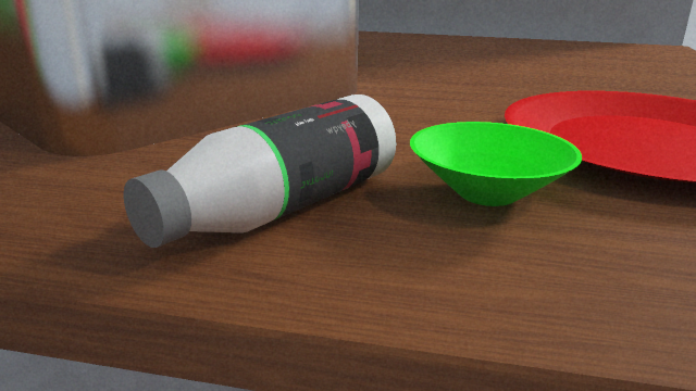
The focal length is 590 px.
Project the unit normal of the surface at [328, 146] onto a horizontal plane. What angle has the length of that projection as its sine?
60 deg

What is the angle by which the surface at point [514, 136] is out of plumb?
43 deg

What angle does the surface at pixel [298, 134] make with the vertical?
55 deg

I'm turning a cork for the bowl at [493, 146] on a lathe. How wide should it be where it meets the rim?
84 mm

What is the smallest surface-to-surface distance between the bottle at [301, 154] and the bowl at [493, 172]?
8 mm

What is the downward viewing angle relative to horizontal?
24 deg

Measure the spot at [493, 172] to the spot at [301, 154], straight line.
124 mm

